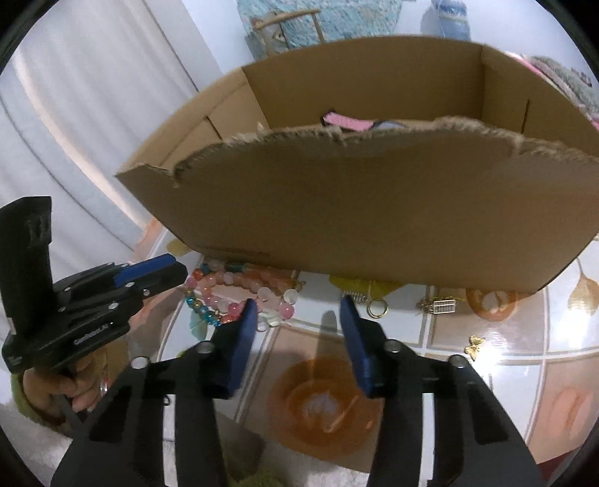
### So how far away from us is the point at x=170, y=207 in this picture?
128 mm

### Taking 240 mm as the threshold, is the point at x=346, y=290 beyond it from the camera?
no

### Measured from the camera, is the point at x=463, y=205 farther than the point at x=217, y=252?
no

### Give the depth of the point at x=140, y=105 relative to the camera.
914 mm

